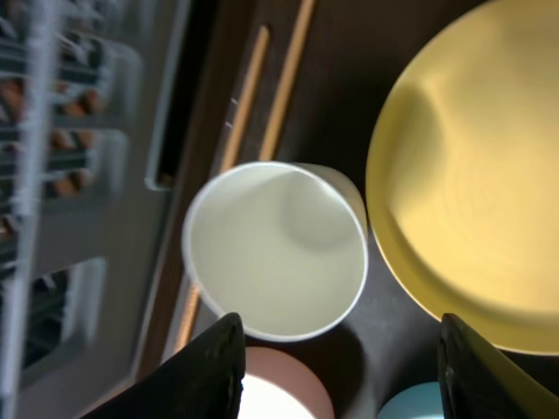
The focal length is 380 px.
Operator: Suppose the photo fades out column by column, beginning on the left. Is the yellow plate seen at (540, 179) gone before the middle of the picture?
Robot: no
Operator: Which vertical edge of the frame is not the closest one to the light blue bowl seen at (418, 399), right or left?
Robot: left
